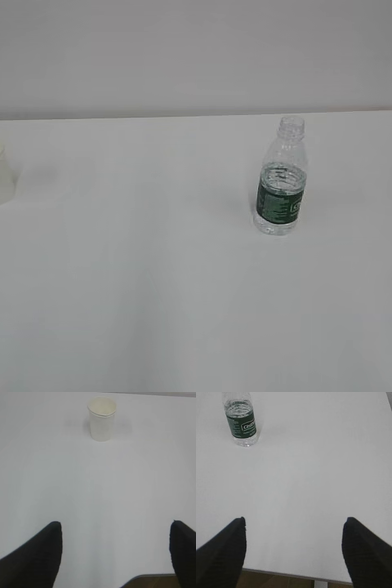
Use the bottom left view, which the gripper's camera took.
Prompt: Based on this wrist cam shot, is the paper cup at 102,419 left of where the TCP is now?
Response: yes

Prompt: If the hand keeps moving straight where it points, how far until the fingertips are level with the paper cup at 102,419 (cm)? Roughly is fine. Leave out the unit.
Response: 38

